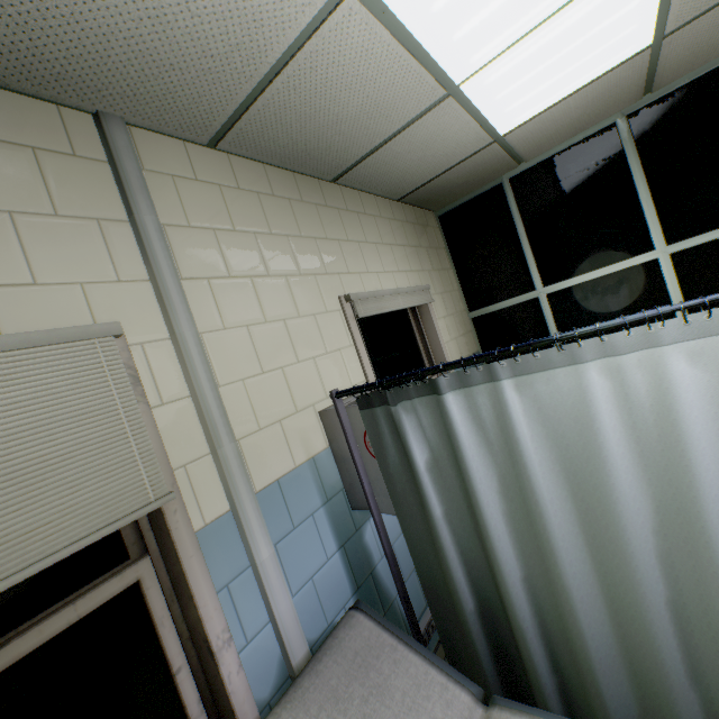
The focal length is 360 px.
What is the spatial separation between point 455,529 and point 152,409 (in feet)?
4.29

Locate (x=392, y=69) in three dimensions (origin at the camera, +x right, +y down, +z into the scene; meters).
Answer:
(0.16, -1.40, 1.73)

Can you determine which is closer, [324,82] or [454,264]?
[324,82]

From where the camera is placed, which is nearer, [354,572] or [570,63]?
[354,572]

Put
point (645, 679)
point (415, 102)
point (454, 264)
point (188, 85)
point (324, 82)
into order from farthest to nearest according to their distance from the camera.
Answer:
point (454, 264)
point (415, 102)
point (324, 82)
point (188, 85)
point (645, 679)

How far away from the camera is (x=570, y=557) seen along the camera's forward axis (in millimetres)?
1267

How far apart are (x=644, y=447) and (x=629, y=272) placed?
2.97 m

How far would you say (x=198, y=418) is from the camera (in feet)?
4.87

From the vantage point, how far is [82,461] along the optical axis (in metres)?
1.11

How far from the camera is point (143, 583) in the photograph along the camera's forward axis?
4.25ft

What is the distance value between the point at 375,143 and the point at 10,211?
193 centimetres

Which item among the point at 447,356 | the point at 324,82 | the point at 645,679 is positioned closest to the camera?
the point at 645,679

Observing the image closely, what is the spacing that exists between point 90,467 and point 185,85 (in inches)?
58.4

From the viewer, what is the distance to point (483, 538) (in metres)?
1.43

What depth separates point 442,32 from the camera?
5.28 ft

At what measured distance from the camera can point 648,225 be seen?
3158 mm

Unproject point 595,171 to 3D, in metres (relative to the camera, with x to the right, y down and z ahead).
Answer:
(2.18, -1.73, 3.31)

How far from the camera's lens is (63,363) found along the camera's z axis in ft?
3.73

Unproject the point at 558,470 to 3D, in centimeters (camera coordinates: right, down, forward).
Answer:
(69, 38, 124)

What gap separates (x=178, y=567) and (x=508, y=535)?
4.06 ft

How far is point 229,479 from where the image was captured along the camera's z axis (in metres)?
1.47

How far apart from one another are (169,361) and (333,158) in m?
1.69

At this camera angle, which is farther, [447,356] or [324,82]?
[447,356]
